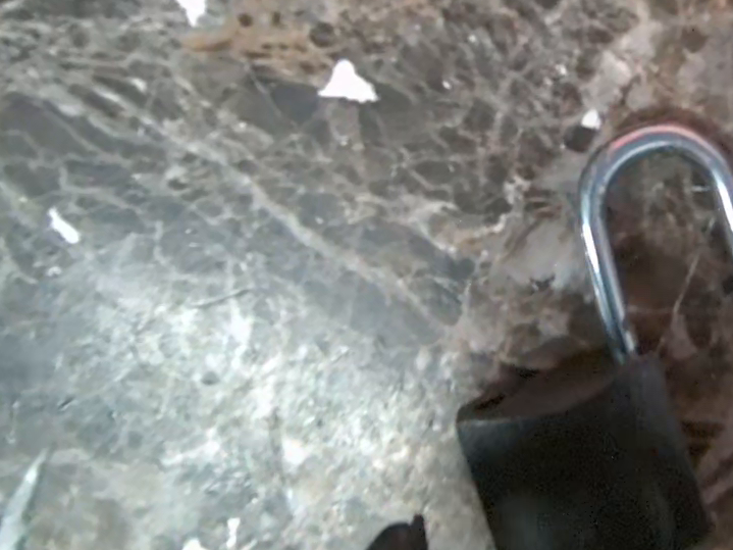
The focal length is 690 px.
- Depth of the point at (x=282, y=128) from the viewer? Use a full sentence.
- In this image, the depth of the point at (x=282, y=128) is roughly 0.116 meters.
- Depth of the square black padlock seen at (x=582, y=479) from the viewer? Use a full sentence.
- In this image, the depth of the square black padlock seen at (x=582, y=479) is roughly 0.096 meters.
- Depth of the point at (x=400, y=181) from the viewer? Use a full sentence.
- In this image, the depth of the point at (x=400, y=181) is roughly 0.112 meters.
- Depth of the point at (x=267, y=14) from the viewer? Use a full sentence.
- In this image, the depth of the point at (x=267, y=14) is roughly 0.114 meters.
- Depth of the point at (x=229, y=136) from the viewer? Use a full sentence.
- In this image, the depth of the point at (x=229, y=136) is roughly 0.119 meters.
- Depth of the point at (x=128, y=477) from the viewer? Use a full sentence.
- In this image, the depth of the point at (x=128, y=477) is roughly 0.136 meters.
